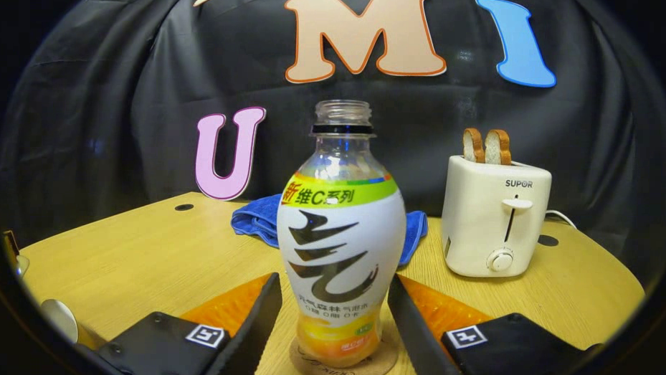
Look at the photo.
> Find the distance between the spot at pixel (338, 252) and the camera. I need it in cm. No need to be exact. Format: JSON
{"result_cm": 9}
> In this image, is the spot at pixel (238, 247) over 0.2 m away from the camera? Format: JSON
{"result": true}
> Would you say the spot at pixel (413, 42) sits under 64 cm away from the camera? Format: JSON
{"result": true}
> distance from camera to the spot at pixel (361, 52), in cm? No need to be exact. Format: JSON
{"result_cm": 44}
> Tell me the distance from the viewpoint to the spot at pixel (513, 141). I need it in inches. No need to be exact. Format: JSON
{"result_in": 15}
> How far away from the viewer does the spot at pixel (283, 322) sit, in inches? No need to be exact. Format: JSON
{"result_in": 8}
